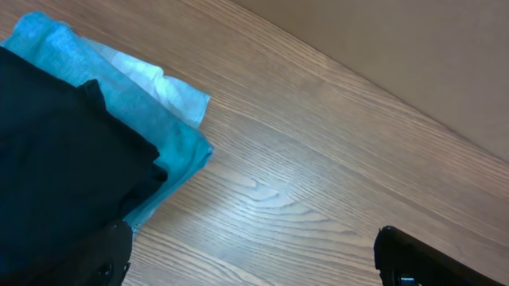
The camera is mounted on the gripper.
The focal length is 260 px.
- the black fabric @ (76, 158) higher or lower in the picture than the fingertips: higher
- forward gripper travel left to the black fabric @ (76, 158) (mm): 131
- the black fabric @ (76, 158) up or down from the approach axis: down
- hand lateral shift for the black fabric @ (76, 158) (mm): 161 left
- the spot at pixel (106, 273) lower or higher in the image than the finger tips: lower
